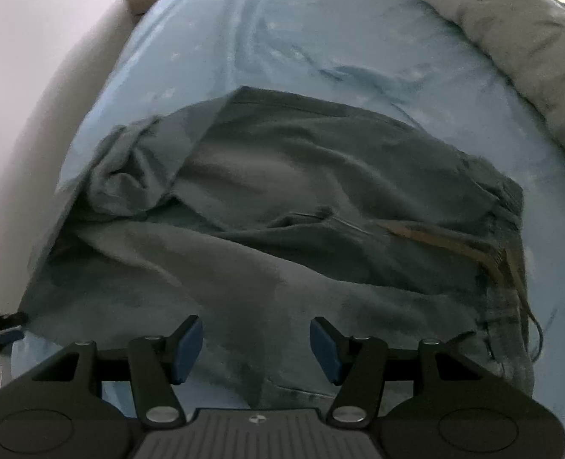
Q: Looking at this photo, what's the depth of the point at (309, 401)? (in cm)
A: about 29.6 cm
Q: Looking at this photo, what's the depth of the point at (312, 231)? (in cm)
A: about 35.7 cm
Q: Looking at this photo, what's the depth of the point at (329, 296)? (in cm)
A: about 32.2 cm
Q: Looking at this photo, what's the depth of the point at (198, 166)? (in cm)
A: about 43.7 cm
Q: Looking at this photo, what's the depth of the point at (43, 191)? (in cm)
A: about 85.5 cm
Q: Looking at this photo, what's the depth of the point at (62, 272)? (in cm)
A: about 40.2 cm
